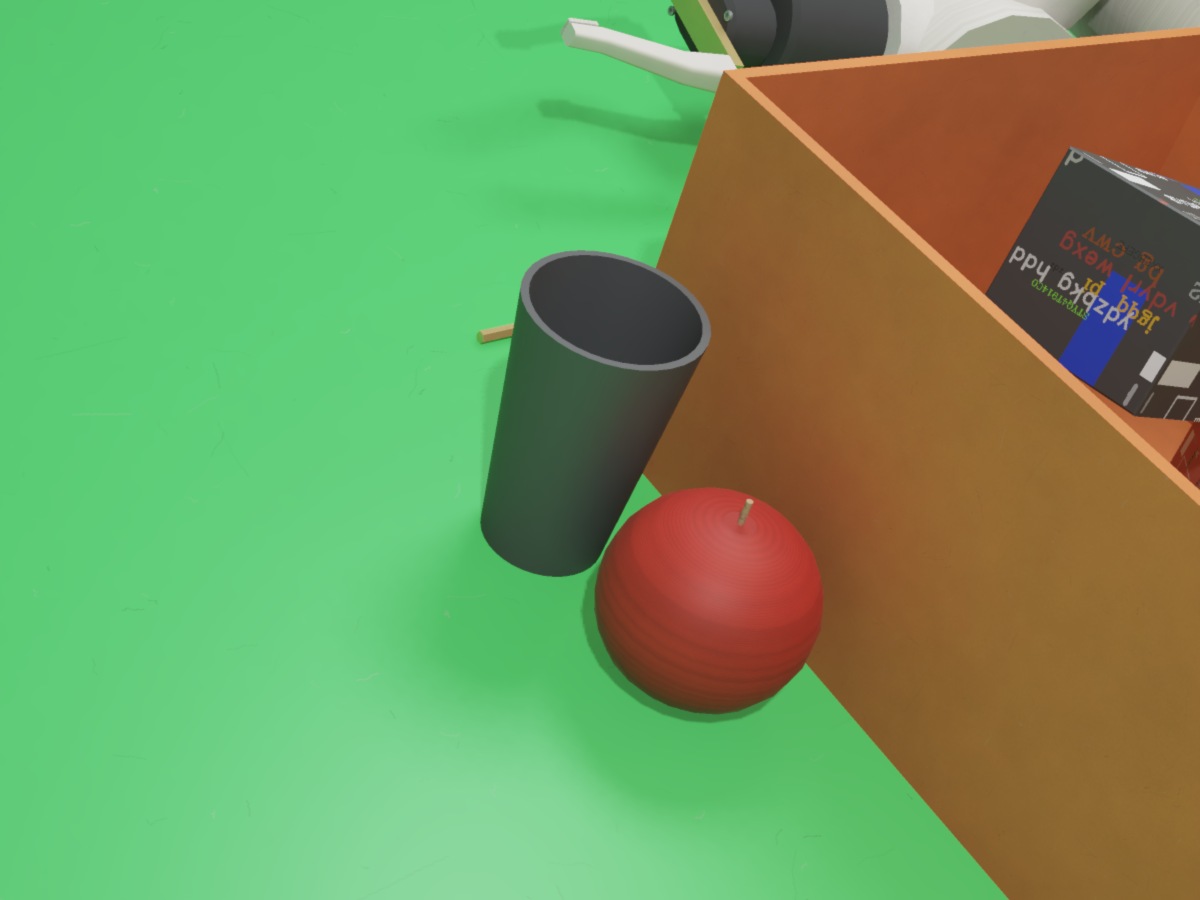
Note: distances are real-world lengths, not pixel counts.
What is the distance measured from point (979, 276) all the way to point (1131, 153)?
0.091 metres

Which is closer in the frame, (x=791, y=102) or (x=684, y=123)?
(x=791, y=102)

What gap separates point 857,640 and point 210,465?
248 mm

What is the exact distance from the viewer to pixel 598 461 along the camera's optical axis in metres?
0.681

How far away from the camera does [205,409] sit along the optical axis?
2.442 ft

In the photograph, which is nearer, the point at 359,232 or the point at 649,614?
the point at 649,614

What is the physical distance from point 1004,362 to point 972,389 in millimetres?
17

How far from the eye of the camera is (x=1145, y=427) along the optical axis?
2.982ft

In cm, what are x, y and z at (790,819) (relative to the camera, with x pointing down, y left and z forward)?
(12.7, -6.5, 66.1)

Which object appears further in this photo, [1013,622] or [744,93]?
[744,93]

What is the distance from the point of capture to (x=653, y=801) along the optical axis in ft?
2.136

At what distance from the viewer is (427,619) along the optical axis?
2.260ft

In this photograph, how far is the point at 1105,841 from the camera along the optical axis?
2.031ft

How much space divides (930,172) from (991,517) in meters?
0.220

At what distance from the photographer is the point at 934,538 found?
0.657 m

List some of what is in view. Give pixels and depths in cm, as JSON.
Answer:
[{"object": "cup", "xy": [584, 403], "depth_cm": 66.2}]

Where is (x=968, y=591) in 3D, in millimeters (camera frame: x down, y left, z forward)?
(48, -124, 648)

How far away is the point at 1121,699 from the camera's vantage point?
603 millimetres
